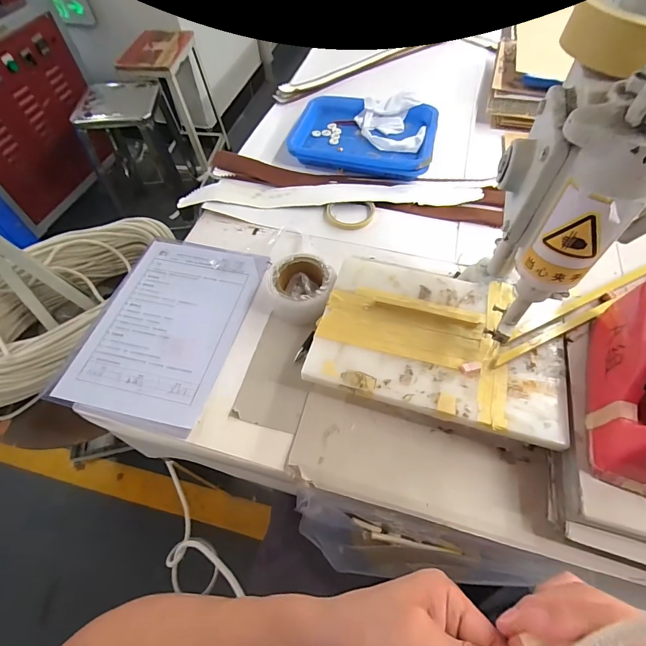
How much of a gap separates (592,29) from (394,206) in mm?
408

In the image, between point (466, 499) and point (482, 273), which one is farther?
point (482, 273)

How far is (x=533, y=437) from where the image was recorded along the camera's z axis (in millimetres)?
391

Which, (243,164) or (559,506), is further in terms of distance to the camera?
(243,164)

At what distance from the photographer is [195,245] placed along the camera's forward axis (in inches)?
25.15

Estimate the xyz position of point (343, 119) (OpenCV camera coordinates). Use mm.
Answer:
(45, -438, 794)

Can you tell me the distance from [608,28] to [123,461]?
132.8 cm

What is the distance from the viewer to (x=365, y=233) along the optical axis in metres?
0.651

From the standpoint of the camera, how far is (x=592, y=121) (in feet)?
0.767

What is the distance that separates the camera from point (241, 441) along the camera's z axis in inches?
18.00

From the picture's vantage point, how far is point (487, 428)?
1.315 ft

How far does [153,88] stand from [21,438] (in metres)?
1.241

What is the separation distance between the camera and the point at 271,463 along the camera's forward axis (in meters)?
0.446

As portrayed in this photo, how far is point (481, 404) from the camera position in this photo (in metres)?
0.412

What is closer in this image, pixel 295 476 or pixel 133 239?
pixel 295 476

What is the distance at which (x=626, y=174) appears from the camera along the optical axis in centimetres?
23.1

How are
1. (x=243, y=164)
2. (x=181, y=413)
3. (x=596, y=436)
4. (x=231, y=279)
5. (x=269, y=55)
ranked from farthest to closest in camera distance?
(x=269, y=55) > (x=243, y=164) > (x=231, y=279) > (x=181, y=413) > (x=596, y=436)

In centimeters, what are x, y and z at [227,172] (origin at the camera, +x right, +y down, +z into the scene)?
(-18.3, -28.7, 70.4)

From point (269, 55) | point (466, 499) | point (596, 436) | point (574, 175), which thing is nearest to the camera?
point (574, 175)

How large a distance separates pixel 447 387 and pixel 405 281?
0.161 m

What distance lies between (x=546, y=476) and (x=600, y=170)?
13.34 inches

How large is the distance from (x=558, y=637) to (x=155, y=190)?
1.995 m

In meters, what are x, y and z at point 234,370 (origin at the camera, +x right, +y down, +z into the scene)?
(-0.123, 0.066, 0.508)
